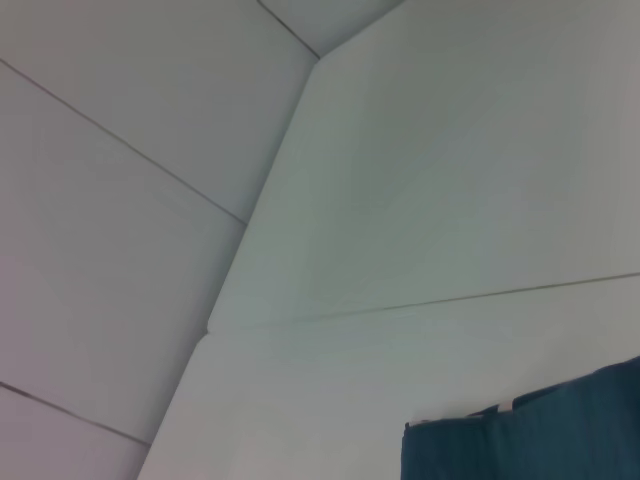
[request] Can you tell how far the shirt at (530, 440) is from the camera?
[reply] I'd estimate 16in.
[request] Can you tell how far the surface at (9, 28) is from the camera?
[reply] I'd estimate 34in.
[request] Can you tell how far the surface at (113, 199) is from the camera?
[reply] I'd estimate 36in.
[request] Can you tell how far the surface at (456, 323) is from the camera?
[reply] I'd estimate 21in.
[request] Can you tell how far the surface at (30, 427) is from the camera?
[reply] I'd estimate 32in.
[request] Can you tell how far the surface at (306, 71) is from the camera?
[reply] I'd estimate 46in.
